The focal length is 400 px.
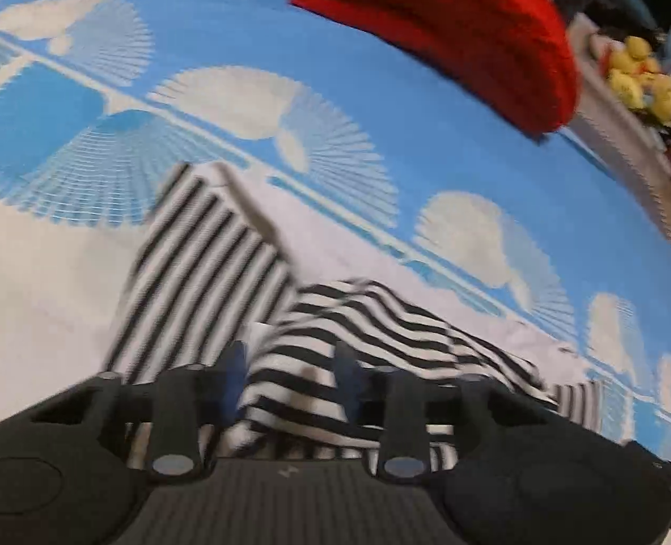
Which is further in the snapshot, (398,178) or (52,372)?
(398,178)

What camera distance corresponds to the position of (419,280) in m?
0.360

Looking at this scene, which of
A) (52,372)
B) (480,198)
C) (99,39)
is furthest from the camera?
(480,198)

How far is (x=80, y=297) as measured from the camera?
0.227 m

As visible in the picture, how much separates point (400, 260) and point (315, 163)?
126 millimetres

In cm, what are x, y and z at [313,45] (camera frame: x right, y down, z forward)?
(-2.6, -32.7, 50.0)

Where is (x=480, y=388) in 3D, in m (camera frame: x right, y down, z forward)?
(0.038, 0.030, 0.095)

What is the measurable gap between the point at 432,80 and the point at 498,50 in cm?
13.4

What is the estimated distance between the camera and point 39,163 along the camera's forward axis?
0.826ft

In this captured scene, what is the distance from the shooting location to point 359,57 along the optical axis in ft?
1.741

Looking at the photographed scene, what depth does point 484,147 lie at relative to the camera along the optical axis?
55.6 cm

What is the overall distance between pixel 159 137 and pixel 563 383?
482 millimetres

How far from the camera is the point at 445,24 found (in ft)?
1.796

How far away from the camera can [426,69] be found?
61.2 centimetres

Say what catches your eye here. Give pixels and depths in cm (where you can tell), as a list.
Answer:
- blue-and-white patterned sheet [249, 34]: 45.5 cm
- small black-and-white striped garment [197, 271]
- rumpled hump [382, 325]
- folded red knit [451, 8]: 51.4 cm

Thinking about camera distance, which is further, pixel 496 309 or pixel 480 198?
pixel 480 198

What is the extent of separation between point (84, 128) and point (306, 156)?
218 mm

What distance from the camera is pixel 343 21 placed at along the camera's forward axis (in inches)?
22.54
